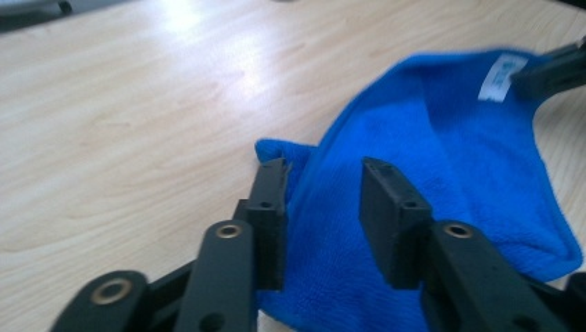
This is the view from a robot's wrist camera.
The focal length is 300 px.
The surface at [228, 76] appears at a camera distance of 25.0 cm.
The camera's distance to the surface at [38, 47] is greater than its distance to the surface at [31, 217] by 10.3 cm.
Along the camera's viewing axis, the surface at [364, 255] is 13.7 cm out.
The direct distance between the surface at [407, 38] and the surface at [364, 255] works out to 25.1 cm.
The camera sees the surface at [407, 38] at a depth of 30.2 cm.
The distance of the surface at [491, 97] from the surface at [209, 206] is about 21.0 cm.
